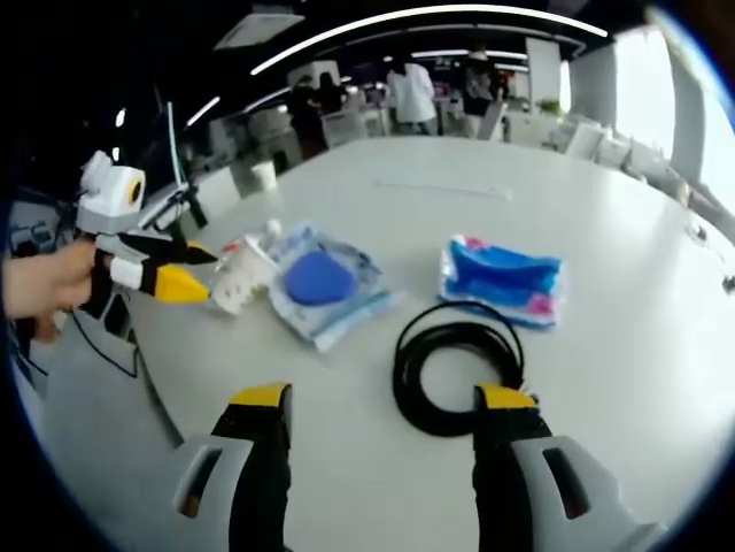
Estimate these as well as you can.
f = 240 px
Looking at this photo, what's the depth of the spot at pixel <524, 143>? Report lengths in cm.
Answer:
218.3 centimetres
Which sits in front relative to the camera, the spot at pixel <237, 128> or the spot at pixel <409, 321>?
Answer:
the spot at pixel <409, 321>
How far apart, point to point, are the spot at pixel <237, 128> and the spot at pixel <409, 321>? Report lengths in cm.
Answer:
532.7 centimetres
Does the camera see the spot at pixel <438, 146> from a shorter distance than the spot at pixel <378, 378>?
Answer:
no
Measure how far the spot at pixel <484, 89> and the spot at pixel <438, 146> are from each other. Report lengths in cm.
Answer:
189.5 centimetres
I want to know how far the spot at pixel <484, 89> is from the camera. Report lengths in cm.
Answer:
169.6 centimetres
Find the distance between the spot at pixel <403, 158> and the camera. Report lengths in cm.
Answer:
67.6 centimetres
